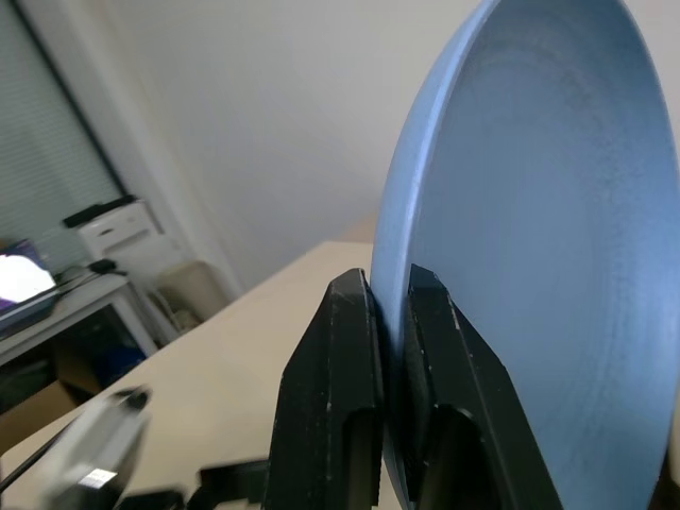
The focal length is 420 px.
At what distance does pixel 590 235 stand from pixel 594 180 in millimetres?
23

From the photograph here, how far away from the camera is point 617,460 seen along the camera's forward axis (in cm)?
15.9

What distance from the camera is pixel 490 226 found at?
5.05 inches

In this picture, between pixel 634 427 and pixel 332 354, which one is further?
pixel 634 427

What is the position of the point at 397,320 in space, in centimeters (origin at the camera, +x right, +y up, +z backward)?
(1.1, -1.1, -7.2)

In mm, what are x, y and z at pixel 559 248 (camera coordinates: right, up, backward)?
(87, 3, -161)

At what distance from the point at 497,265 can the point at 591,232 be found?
0.072 meters

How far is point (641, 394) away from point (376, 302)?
0.162 metres

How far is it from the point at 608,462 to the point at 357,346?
0.496 feet

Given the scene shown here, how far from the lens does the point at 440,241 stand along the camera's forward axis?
0.368 feet

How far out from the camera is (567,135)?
0.505ft

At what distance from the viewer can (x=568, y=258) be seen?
0.546ft

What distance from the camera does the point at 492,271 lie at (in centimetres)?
13.1

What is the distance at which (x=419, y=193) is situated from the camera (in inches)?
2.97

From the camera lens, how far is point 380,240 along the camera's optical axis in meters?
0.080

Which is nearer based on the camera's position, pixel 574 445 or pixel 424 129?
pixel 424 129

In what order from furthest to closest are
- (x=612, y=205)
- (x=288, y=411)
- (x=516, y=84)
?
(x=612, y=205)
(x=516, y=84)
(x=288, y=411)

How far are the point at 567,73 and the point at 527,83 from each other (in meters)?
0.026

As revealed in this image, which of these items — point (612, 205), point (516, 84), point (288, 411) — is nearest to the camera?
point (288, 411)

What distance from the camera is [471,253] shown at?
0.122 metres

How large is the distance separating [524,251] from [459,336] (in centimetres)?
9.0

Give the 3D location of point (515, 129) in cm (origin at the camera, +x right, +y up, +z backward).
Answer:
(5.7, 4.0, -13.2)

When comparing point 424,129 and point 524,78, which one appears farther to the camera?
point 524,78
